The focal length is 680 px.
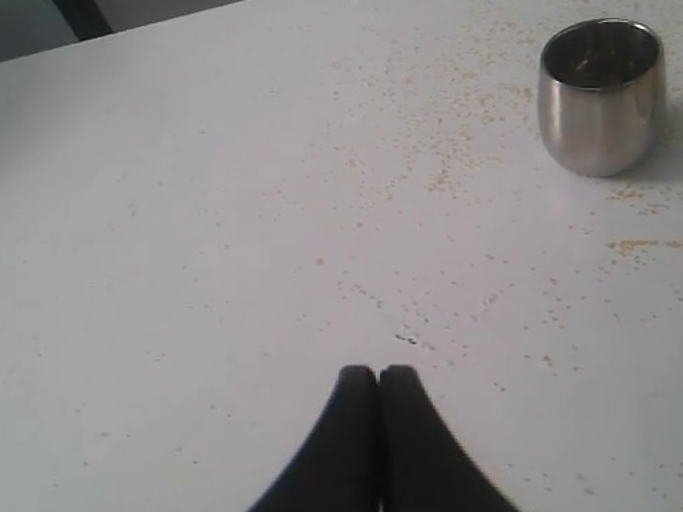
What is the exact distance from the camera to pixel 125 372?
0.428m

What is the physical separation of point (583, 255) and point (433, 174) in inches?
4.78

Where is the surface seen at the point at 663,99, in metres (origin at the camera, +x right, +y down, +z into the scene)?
(0.186, -0.090, 0.385)

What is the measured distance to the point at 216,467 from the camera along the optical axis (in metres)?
0.370

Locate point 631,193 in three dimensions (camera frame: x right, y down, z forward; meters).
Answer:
(0.177, -0.038, 0.408)

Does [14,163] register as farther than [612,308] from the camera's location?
Yes

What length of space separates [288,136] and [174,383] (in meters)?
0.217

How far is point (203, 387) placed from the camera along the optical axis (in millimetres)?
404

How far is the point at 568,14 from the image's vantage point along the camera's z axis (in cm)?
53.7

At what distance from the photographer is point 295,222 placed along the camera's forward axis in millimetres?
471

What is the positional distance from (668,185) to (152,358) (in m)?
0.333

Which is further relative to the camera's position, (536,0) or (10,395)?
(536,0)

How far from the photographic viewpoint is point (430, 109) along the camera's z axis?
50.8 cm

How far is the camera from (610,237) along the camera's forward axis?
0.392m

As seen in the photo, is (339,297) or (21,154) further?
(21,154)

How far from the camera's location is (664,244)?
37.9 centimetres

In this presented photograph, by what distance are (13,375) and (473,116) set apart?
1.175ft

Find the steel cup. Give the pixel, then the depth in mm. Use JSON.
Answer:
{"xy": [602, 97], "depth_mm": 369}
